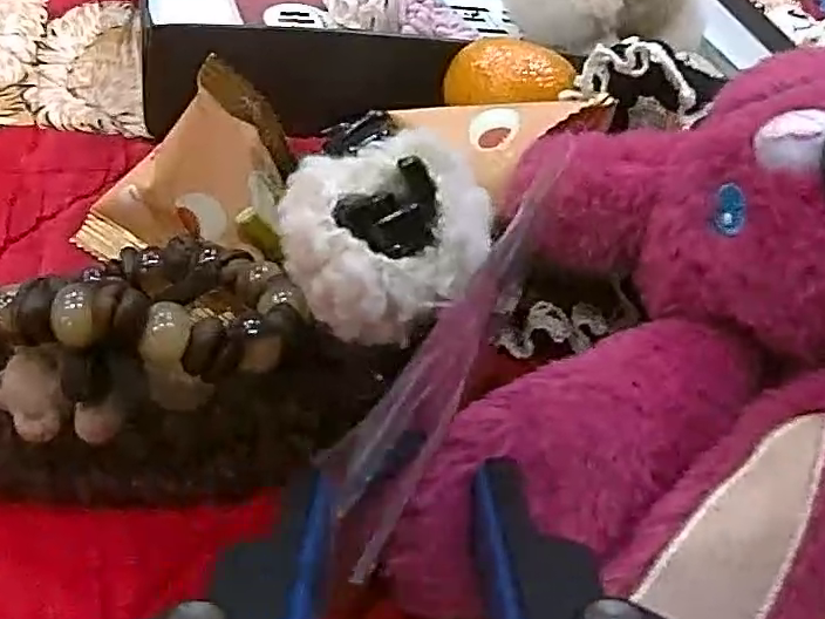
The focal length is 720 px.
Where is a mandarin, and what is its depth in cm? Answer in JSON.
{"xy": [509, 73], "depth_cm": 18.9}
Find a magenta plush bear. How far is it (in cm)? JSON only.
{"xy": [774, 271], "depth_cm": 11.7}
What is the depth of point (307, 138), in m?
0.219
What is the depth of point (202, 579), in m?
0.128
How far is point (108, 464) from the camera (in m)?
0.123
